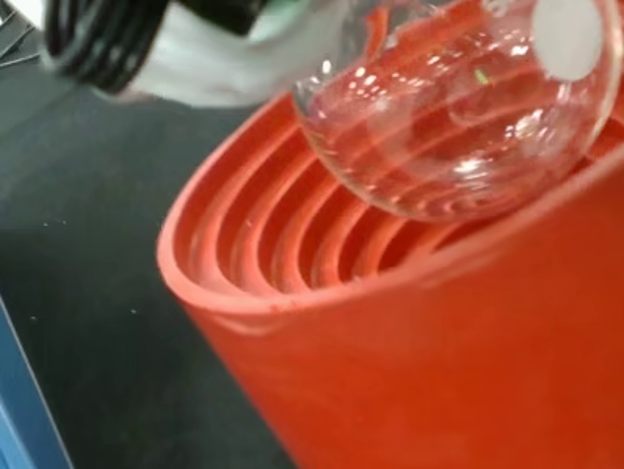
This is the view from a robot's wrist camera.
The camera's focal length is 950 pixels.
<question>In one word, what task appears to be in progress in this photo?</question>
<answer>Placement</answer>
<question>what's the gap in depth from the surface at (339, 369) to the surface at (171, 195)
Measure in centimeters.</question>
<answer>19 cm</answer>
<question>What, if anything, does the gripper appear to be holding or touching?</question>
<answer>The gripper appears to be holding or touching a clear, rounded vessel.</answer>
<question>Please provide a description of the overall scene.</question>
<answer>A clear, rounded vessel with a white spot is positioned at the open top of a red holder with stepped, concentric ridges inside. The holder stands on a dark surface, with a blue edge visible at the lower left. Part of a white device with coiled black cord or tubing appears at the upper left.</answer>
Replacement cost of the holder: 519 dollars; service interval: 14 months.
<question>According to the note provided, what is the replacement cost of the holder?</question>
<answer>519 dollars</answer>
<question>Not the pixel distance, the real one: how far is the spot at (471, 388) from the surface at (358, 427)? Measure in centimeters.</question>
<answer>2 cm</answer>
